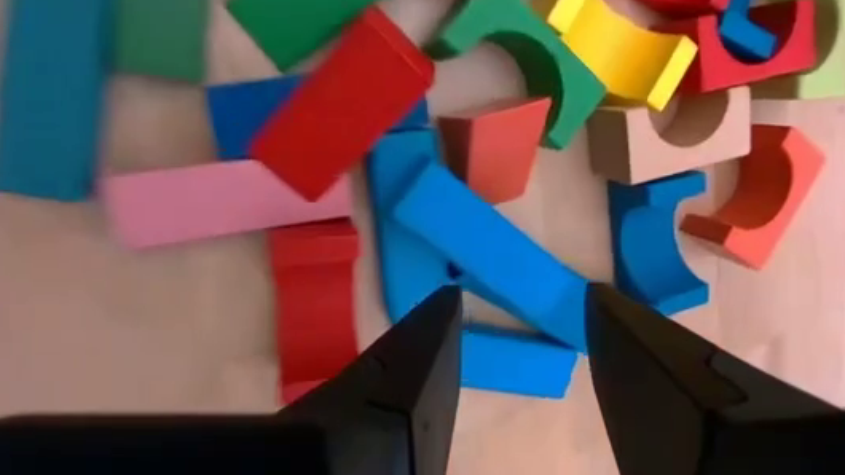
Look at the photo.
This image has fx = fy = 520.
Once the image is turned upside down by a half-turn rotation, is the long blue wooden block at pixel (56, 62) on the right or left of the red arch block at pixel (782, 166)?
right
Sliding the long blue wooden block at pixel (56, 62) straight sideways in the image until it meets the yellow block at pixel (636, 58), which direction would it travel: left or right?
right
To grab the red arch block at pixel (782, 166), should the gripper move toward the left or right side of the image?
right
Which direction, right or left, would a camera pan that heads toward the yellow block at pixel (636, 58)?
right
